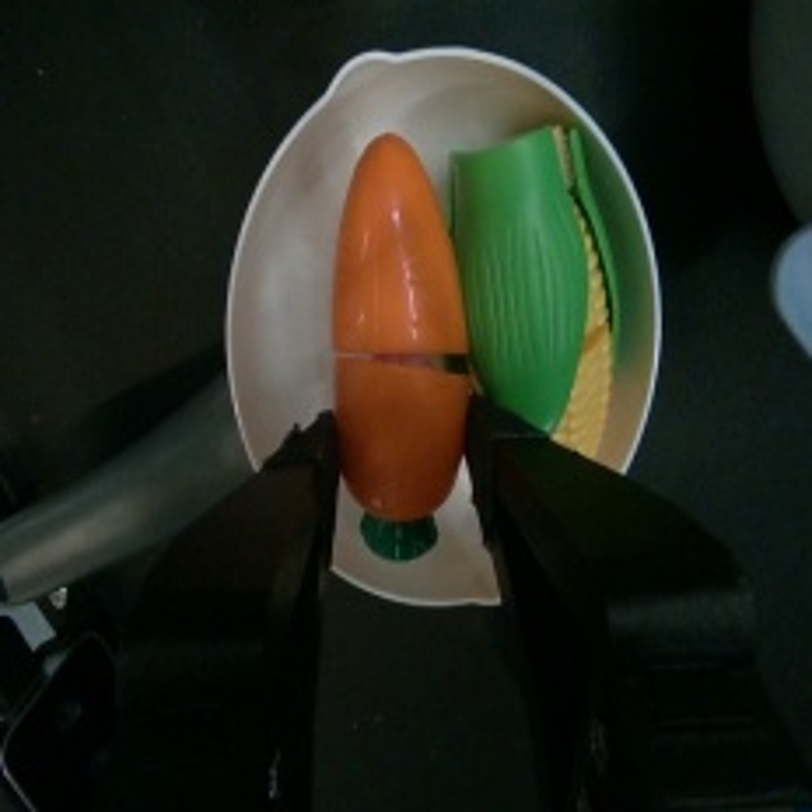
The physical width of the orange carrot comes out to 3.1 cm.
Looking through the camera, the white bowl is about 14.9 cm away.
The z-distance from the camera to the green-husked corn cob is 13.6 cm.
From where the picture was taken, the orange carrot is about 12.3 cm away.
